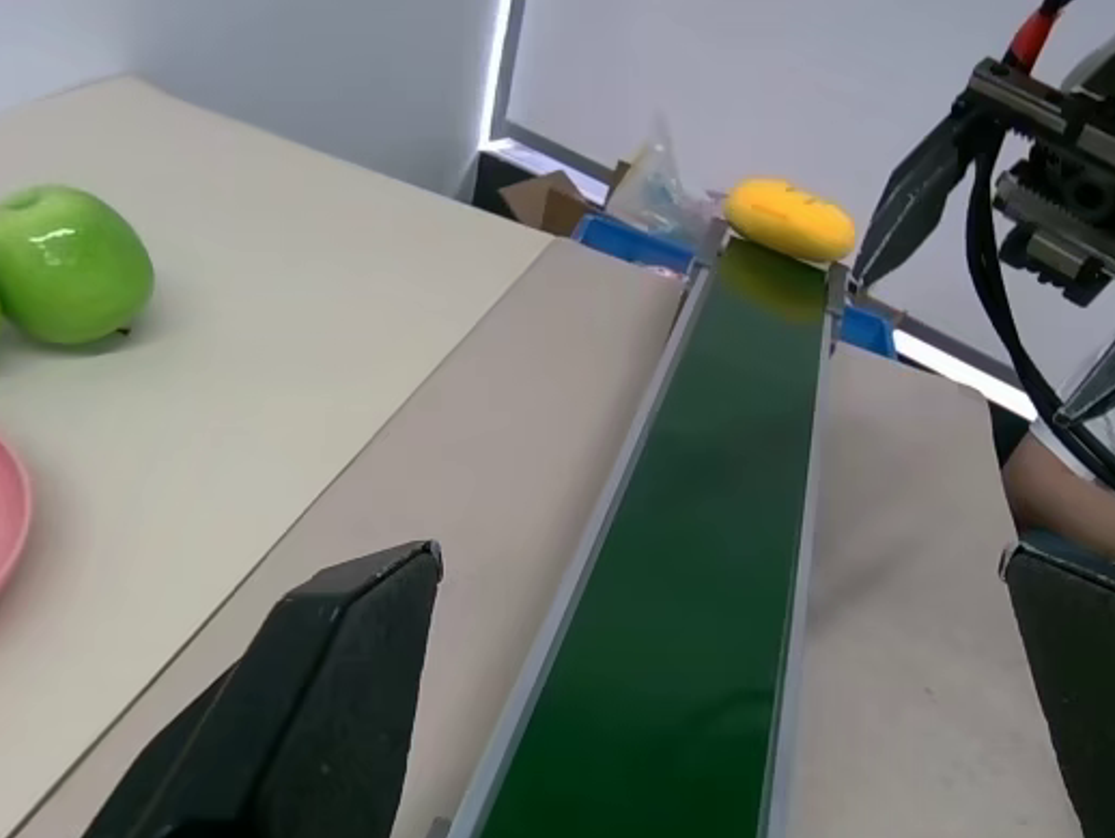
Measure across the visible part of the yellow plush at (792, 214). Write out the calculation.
Physical size ≈ 4.7 cm
Opposite edges: (776, 249), (803, 193)
Size in the image = √((803 - 776)² + (249 - 193)²) = 62 px
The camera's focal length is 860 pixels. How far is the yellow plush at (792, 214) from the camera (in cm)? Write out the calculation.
Distance = focal length · physical size / size in the image = 860 · 4.7 / 62 = 65.2 cm
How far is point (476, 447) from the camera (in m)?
0.460
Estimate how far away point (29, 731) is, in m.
0.279
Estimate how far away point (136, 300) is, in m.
0.416
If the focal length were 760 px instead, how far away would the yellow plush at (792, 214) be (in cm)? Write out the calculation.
Distance = focal length · physical size / size in the image = 760 · 4.7 / 62 = 57.6 cm
